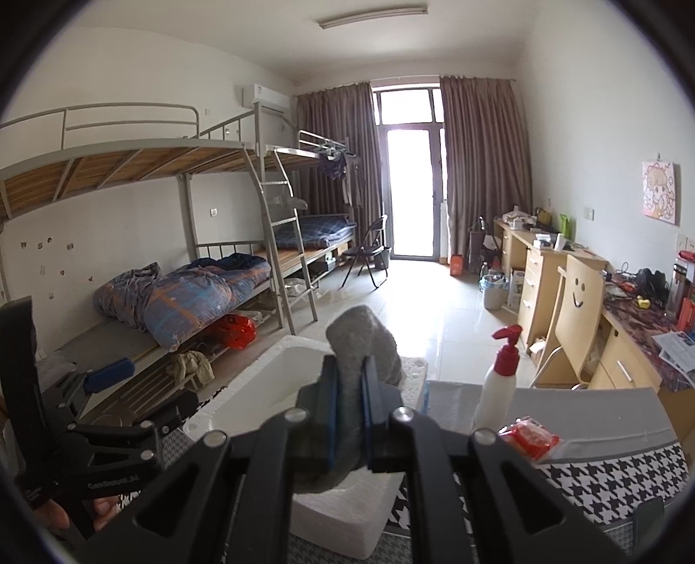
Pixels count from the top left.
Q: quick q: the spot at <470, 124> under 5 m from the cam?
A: yes
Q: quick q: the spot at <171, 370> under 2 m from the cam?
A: yes
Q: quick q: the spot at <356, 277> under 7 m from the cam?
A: yes
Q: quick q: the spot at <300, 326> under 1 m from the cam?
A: no
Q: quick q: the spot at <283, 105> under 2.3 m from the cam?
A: no
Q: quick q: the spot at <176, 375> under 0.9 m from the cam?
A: no
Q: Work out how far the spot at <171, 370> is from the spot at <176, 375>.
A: 0.07 m
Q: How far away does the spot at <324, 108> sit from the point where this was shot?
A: 3.26 m
